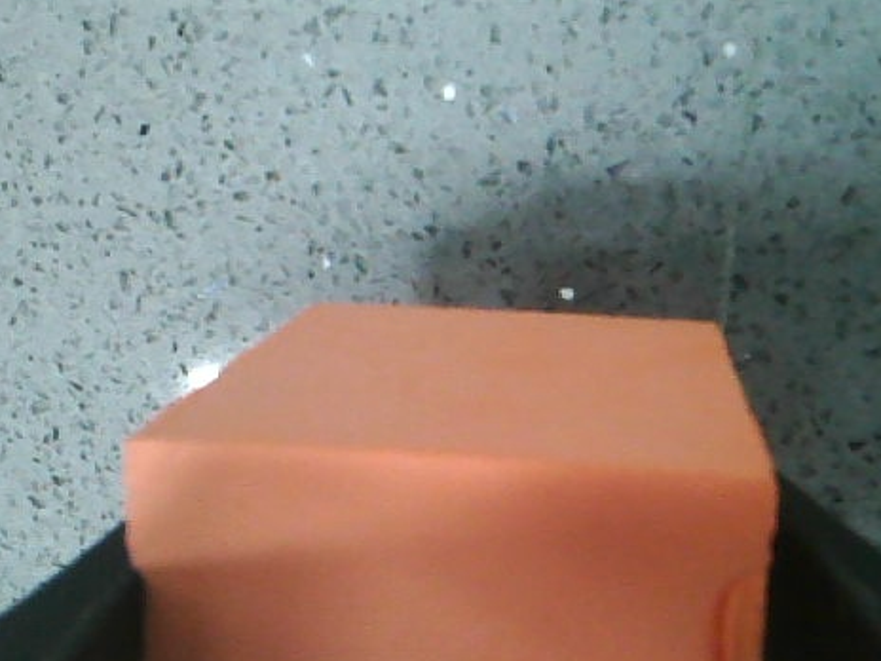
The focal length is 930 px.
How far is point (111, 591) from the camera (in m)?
0.085
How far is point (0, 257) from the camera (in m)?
0.185
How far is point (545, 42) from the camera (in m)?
0.160
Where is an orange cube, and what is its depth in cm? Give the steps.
Location: (430, 530)
Edges: (128, 530), (771, 530)
Span in the image = 771 - 128 = 643 px
True span ≈ 5.8 cm
Distance from the camera = focal length × true span / span in the image = 930 × 5.8 / 643 = 8.4 cm
